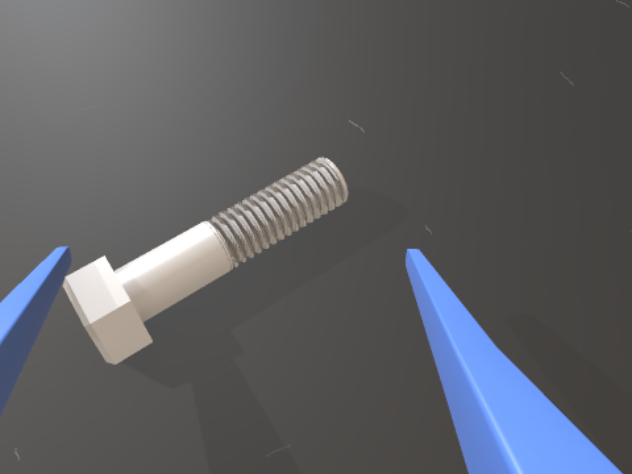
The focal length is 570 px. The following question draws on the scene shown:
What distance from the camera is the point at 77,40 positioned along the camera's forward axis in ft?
0.850

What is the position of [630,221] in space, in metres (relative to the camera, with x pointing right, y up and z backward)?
(0.121, 0.006, -0.235)

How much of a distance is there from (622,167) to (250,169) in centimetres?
15.3

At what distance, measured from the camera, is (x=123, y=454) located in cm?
17.6

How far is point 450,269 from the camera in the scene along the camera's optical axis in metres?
0.218

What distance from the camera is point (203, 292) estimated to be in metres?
0.204

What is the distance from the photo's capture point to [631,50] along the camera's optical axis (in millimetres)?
282

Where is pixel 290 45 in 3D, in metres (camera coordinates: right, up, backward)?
(-0.013, 0.091, -0.268)

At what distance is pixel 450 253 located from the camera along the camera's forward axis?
0.725 ft

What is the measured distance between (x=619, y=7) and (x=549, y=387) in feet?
0.674

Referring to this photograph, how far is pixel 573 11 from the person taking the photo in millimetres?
293

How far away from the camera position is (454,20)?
11.19 inches

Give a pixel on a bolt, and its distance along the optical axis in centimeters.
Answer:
(196, 258), 18.4 centimeters
